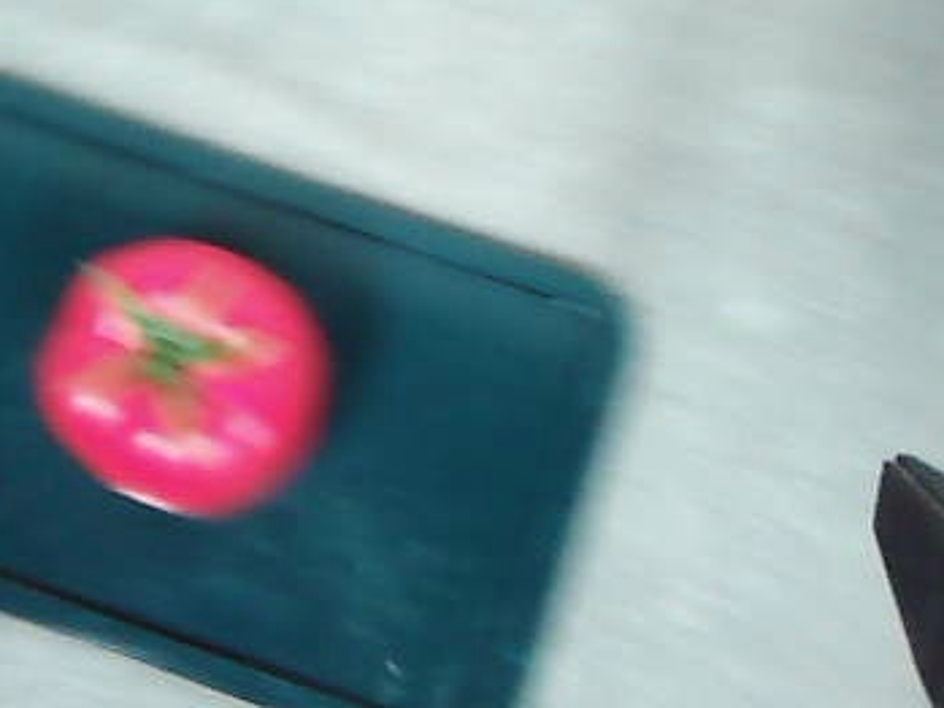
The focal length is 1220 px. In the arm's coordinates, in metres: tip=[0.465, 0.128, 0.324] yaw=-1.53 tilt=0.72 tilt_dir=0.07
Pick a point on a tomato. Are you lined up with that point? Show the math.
Tomato: at (179, 371)
Going straight down, the gripper lands at: (448, 599)
Offset right in the picture ~ -0.074 m
Offset up in the picture ~ 0.057 m
Picture right, in the arm's axes = (cos(yaw), sin(yaw)) = (cos(-1.53), sin(-1.53)) = (0.041, -0.999)
Picture up, in the arm's axes = (-sin(yaw), cos(yaw)) = (0.999, 0.041)
Move = offset right * picture right + offset up * picture up = -0.074 * (0.041, -0.999) + 0.057 * (0.999, 0.041) = (0.054, 0.076) m
New position = tip + move = (0.465, 0.128) + (0.054, 0.076) = (0.519, 0.204) m
Distance to move = sqrt(0.054**2 + 0.076**2) = 0.093 m
Lined up (within 0.02 m)? 0.093 >= 0.02, so no
